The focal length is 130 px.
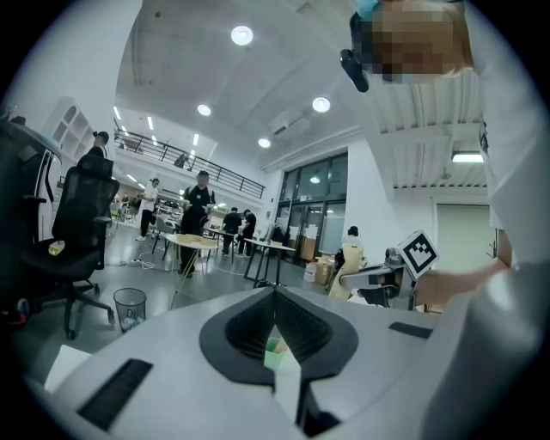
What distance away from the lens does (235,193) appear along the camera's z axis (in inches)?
238.16

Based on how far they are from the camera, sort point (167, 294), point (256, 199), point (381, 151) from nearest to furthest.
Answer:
1. point (167, 294)
2. point (381, 151)
3. point (256, 199)

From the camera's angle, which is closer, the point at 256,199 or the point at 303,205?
the point at 303,205

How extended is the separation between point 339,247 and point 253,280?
2955mm

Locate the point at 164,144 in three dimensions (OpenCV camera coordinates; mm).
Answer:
(-4640, -3255, 4024)

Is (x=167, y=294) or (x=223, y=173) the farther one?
(x=223, y=173)

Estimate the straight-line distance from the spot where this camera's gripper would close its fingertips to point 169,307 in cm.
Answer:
149.0

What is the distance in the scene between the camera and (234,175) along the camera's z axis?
19.814 feet

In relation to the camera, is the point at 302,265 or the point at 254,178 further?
the point at 254,178

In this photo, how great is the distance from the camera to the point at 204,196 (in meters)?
1.878

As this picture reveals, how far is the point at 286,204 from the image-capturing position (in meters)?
5.929

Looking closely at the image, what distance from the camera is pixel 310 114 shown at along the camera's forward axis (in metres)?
3.655

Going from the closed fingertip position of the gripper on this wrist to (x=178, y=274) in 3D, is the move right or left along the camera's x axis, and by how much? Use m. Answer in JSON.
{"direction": "left", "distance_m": 1.485}

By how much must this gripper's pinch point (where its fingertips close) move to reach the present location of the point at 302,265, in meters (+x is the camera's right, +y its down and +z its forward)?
(1.065, 1.625, 4.600)

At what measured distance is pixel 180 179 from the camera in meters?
4.469

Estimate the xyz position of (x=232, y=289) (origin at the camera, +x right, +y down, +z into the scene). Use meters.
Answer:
(-0.623, 1.003, 1.753)

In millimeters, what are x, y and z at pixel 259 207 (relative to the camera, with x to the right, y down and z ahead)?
(-825, -758, 6879)

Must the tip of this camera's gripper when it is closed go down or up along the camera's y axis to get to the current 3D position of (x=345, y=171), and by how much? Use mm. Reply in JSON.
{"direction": "up", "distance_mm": 1876}

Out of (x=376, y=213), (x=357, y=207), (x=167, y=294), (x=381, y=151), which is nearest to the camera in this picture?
(x=167, y=294)

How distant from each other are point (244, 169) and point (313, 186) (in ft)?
11.810

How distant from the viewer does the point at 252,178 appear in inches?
262.51

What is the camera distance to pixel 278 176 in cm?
646.7

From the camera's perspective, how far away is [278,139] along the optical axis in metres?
5.264

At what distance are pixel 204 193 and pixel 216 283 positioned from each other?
141.3 centimetres

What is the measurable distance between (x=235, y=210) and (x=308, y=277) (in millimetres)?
2880

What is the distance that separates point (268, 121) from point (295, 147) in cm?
163.4

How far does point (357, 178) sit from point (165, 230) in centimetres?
514.7
